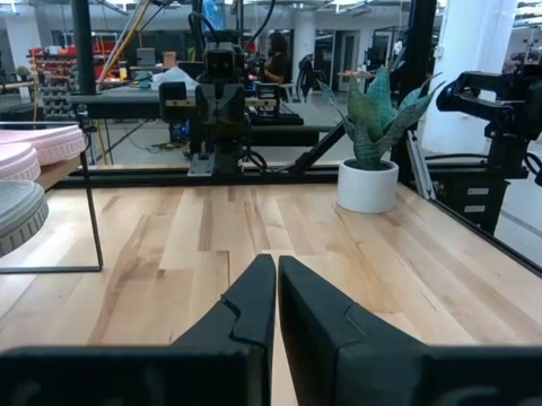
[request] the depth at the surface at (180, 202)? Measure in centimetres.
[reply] 68.6
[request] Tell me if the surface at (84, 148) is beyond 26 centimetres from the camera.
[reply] Yes
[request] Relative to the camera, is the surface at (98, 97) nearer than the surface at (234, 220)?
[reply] No
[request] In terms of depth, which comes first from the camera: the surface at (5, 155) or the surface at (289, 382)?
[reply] surface at (5, 155)
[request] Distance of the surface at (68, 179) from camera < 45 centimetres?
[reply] No
